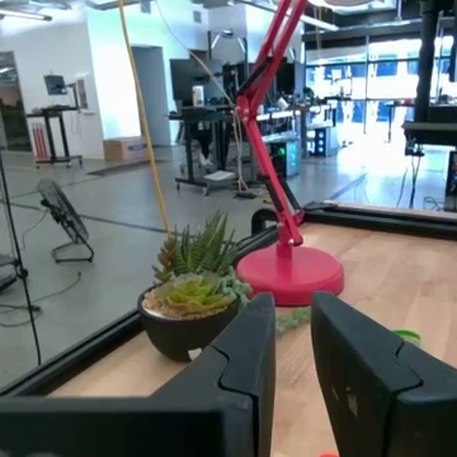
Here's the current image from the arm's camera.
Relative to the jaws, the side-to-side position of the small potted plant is 2.5 inches to the left.
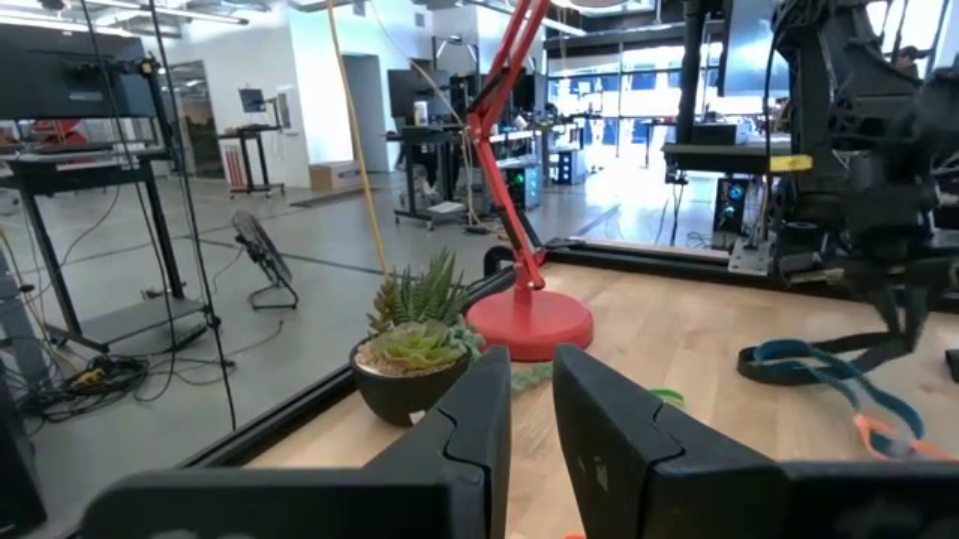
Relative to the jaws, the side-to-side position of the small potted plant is 2.5 inches to the left.
